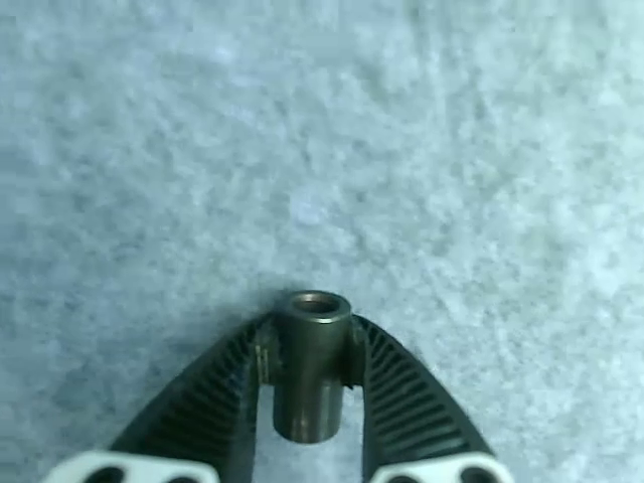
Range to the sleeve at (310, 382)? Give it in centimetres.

11.3

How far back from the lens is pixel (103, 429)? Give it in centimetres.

13.4

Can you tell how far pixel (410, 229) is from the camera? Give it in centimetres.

12.2

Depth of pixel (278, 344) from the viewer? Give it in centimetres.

11.3

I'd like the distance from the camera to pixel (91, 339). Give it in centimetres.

12.6

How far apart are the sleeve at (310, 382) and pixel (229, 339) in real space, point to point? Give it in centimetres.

2.3

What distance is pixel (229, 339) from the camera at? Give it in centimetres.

11.0

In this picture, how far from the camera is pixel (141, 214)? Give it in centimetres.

11.7

